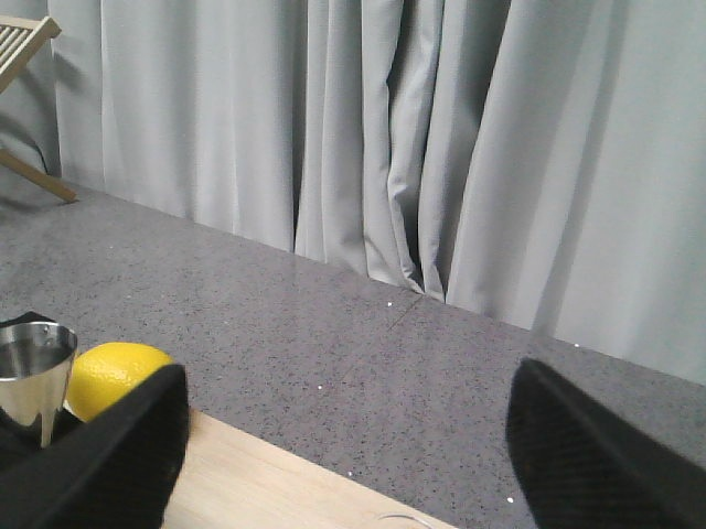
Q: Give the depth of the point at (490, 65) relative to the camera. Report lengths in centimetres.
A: The camera is 57.5 cm from the point at (490, 65).
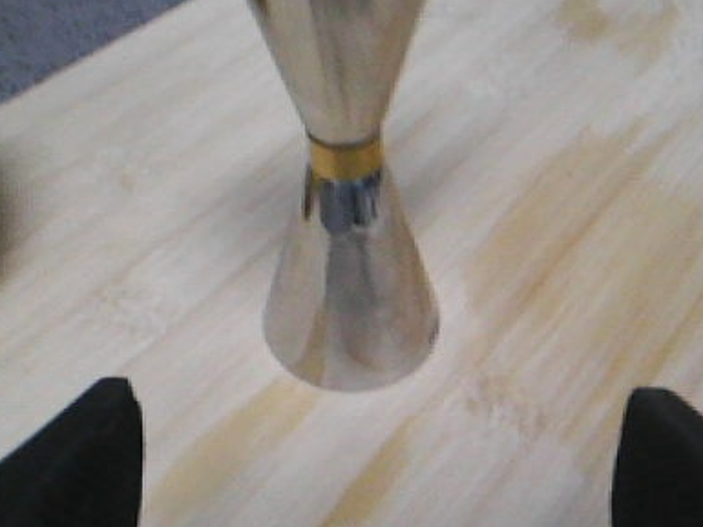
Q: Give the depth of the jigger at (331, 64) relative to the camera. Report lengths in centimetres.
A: The camera is 14.3 cm from the jigger at (331, 64).
